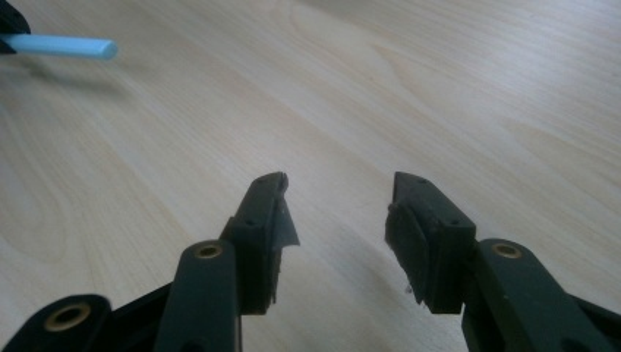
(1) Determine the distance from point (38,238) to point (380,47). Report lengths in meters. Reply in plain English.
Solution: Approximately 0.208 m.
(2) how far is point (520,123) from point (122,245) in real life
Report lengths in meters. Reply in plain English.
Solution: Straight line: 0.202 m.
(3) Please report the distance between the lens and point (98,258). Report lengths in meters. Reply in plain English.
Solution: 0.141 m, roughly.
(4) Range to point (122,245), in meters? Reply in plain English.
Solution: 0.143 m from the camera.
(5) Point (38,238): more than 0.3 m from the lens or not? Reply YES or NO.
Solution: NO
